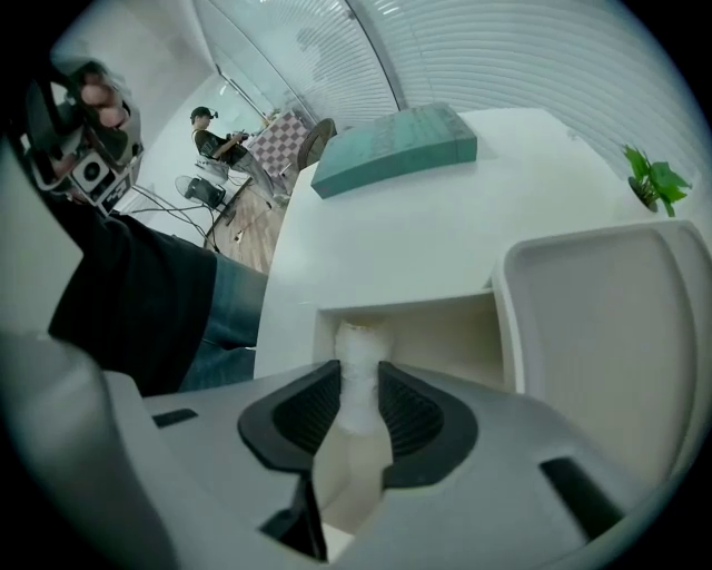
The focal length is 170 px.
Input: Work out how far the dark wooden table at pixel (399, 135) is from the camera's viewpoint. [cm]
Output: no dark wooden table in view
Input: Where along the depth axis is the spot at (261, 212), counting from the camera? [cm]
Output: 279.0
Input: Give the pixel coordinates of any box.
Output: (445, 324)
